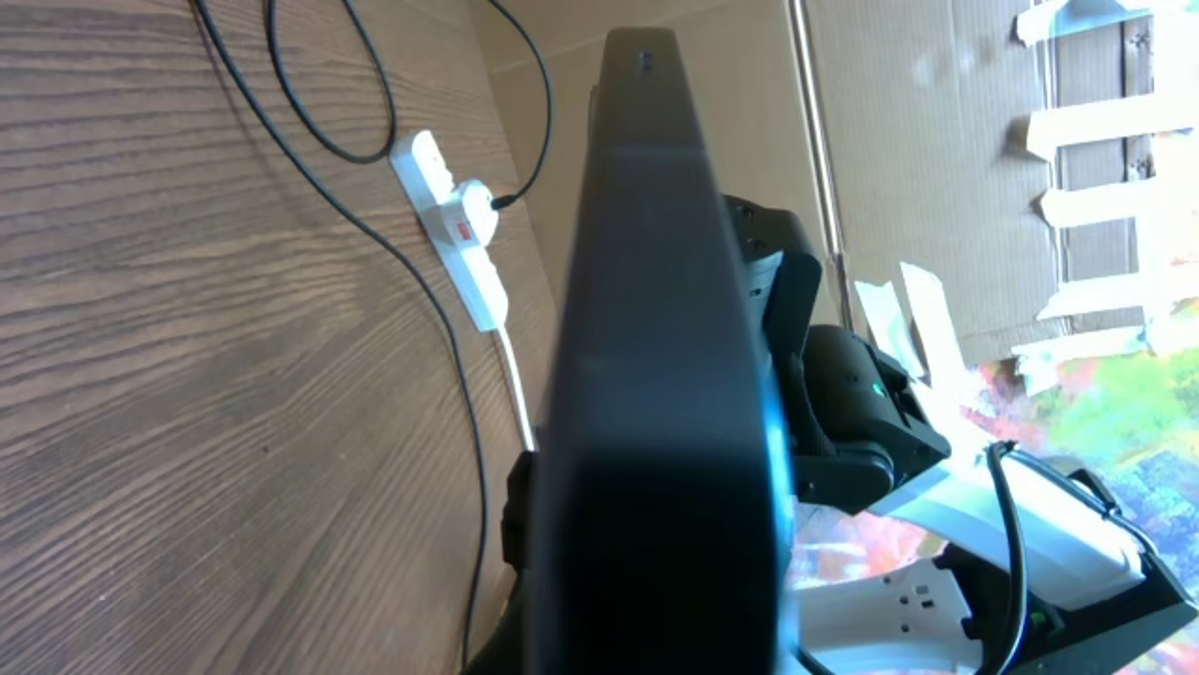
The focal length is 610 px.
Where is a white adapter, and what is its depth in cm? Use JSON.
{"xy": [459, 218], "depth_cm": 54.3}
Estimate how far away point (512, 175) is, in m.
0.892
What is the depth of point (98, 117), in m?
0.263
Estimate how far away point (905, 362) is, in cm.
93.1
